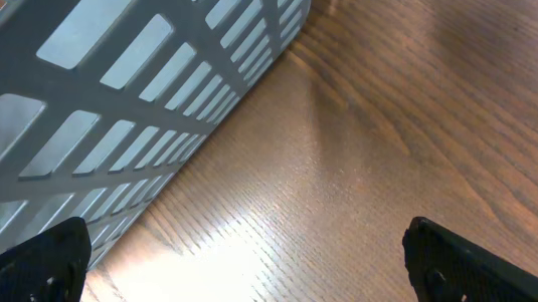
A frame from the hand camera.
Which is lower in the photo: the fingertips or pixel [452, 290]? Pixel [452, 290]
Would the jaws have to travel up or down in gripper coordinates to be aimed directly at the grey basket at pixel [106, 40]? up
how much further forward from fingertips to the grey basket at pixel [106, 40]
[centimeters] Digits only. 1.0
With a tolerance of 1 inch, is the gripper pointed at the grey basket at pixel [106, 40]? No
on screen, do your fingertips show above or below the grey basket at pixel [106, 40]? Below
